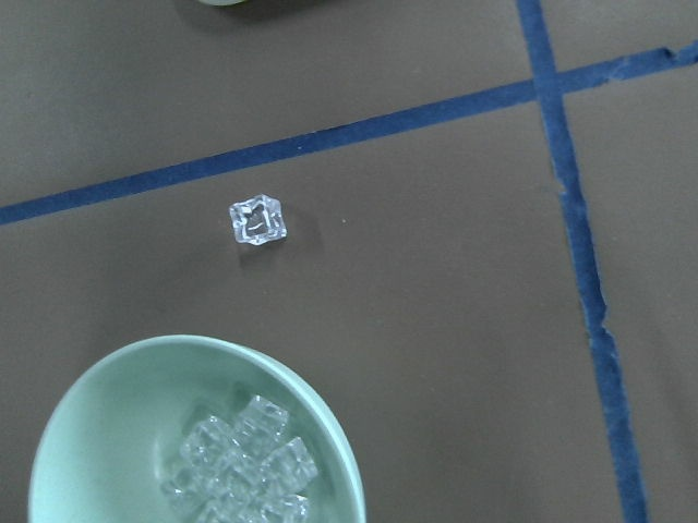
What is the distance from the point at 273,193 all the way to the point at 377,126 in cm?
5.9

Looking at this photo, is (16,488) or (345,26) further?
(16,488)

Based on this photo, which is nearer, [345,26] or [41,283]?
[345,26]

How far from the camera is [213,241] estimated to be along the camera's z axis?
0.250m

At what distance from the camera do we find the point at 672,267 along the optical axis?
0.202 meters

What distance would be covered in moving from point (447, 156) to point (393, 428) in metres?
0.124

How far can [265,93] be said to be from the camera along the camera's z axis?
0.249 meters

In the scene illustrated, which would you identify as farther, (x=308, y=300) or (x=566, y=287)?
(x=308, y=300)

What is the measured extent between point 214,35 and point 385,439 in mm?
215

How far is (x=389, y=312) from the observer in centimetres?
22.7

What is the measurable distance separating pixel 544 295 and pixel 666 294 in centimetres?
4.6

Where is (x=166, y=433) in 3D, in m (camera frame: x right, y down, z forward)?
(-0.086, 0.081, 0.236)

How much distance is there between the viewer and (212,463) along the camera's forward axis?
0.234 m

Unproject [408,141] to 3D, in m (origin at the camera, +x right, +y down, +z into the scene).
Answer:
(0.026, -0.054, 0.230)

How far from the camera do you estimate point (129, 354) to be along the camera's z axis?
196 mm

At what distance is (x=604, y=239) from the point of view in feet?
0.683

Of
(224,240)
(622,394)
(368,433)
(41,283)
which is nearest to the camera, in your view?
(622,394)

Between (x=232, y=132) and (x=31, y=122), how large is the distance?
0.125m

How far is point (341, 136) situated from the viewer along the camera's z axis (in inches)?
9.37

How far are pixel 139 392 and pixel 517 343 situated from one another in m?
0.165

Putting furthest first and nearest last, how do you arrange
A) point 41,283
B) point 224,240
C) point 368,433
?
point 41,283
point 224,240
point 368,433

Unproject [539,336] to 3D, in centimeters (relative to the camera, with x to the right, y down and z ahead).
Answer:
(7.9, 3.2, 21.2)

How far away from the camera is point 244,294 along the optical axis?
245mm
